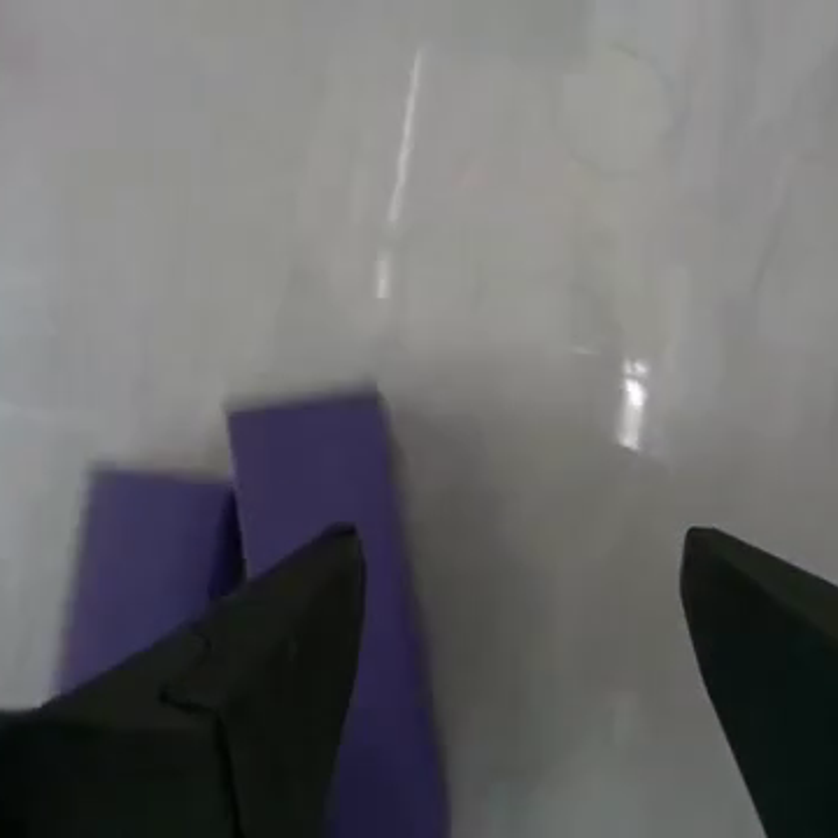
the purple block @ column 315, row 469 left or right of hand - left
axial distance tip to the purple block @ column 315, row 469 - 1.6 centimeters
